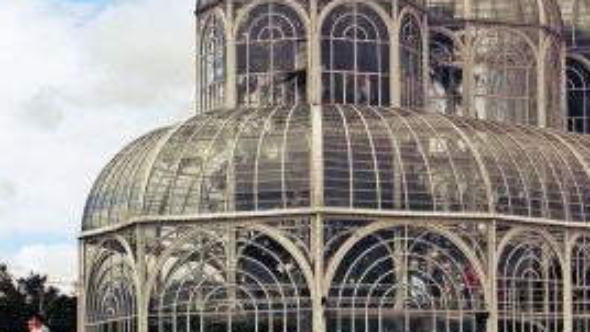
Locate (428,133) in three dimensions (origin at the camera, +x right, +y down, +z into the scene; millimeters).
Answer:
(5305, -1316, 77061)

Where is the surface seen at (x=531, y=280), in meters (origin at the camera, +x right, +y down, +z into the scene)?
(9.37, 4.55, 76.38)

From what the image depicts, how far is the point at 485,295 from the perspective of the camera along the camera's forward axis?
7446 cm

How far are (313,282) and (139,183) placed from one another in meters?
8.58

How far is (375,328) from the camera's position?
72.6 meters

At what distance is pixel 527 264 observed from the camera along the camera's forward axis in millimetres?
76203

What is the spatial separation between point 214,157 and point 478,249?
35.5 ft

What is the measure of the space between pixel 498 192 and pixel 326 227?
297 inches

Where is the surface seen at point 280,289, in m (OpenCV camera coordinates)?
(-0.53, 4.61, 72.61)

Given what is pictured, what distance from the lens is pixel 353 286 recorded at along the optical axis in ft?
238

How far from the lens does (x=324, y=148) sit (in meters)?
74.2

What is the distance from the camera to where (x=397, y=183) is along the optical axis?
74.2 m

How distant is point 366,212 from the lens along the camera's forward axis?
7281cm

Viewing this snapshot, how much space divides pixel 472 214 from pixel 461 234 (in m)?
0.87

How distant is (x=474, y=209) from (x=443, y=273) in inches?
112

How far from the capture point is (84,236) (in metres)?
79.3

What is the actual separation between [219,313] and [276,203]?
465cm

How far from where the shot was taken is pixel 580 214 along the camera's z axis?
258 ft
